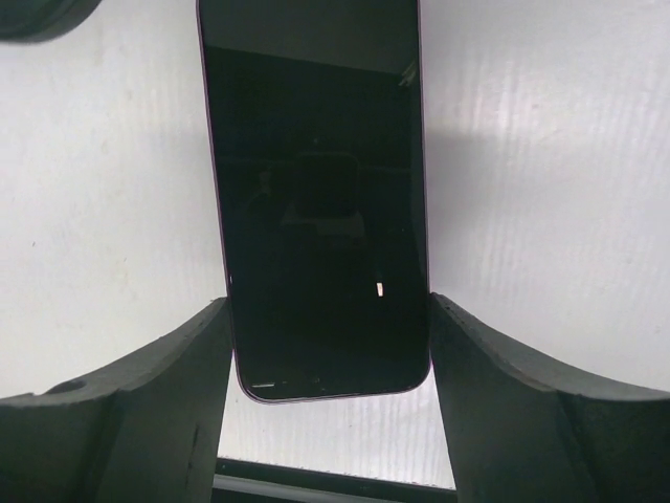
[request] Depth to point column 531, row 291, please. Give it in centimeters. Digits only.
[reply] 16.7
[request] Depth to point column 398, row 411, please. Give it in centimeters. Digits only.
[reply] 20.0
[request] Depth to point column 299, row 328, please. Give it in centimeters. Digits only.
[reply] 13.9
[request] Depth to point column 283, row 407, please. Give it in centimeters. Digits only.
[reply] 21.1
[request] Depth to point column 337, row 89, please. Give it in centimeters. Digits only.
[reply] 11.9
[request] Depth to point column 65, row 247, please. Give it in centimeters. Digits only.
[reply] 19.6
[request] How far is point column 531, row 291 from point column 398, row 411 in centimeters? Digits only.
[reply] 8.6
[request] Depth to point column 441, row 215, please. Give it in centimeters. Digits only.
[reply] 16.1
